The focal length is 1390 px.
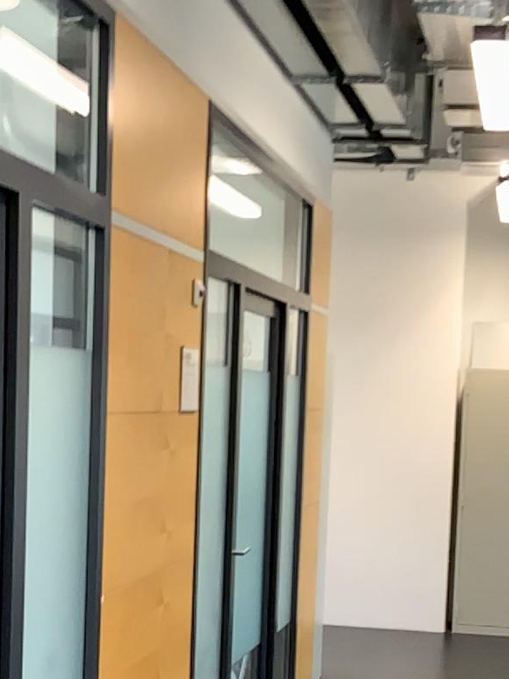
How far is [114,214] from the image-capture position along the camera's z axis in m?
4.14

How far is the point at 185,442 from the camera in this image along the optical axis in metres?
4.68

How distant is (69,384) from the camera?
3634 mm

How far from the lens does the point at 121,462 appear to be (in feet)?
13.4

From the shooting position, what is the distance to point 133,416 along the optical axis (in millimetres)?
4193

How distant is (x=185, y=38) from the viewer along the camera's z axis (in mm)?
4502

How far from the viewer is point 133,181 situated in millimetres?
4243
